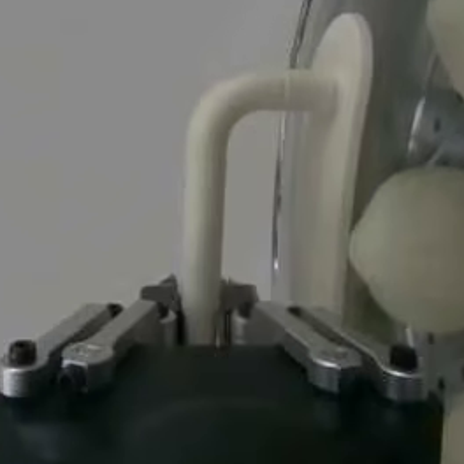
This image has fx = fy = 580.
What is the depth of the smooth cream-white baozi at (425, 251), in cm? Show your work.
Physical span ≈ 6.9 cm
Edges: (425, 169), (425, 329)
Span in the image = 329 − 169 = 160 px
Depth = focal length × physical span / span in the image = 580 × 6.9 / 160 = 25.0 cm
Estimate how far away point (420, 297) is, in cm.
23.6
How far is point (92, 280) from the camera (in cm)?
53.4
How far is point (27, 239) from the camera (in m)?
0.526
